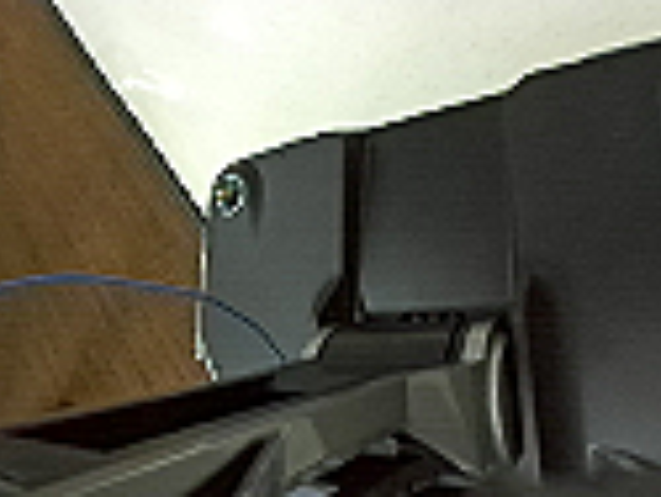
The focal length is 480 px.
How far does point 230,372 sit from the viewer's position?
0.595m

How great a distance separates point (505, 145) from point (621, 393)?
0.243 metres

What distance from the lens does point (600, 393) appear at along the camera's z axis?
365mm

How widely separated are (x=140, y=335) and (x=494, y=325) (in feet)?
3.386

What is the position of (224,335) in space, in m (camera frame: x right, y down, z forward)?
(-0.132, 0.110, 0.613)

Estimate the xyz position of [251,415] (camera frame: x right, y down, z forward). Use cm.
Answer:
(-3.4, 7.2, 21.0)

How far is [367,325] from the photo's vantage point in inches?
15.93

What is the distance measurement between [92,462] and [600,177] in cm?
40.3

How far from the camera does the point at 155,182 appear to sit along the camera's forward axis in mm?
1144

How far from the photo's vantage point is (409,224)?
0.527m

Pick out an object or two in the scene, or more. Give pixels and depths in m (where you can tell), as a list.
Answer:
- pale floor [319, 66]
- brown wood-look floor [39, 240]: 1.513 m

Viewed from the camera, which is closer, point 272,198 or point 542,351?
point 542,351

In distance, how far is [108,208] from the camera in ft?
4.197

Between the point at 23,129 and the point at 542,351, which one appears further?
the point at 23,129

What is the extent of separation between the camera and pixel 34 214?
1.544m

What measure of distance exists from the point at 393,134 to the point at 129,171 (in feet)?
2.956

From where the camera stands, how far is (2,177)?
5.624 ft

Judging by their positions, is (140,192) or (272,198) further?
(140,192)
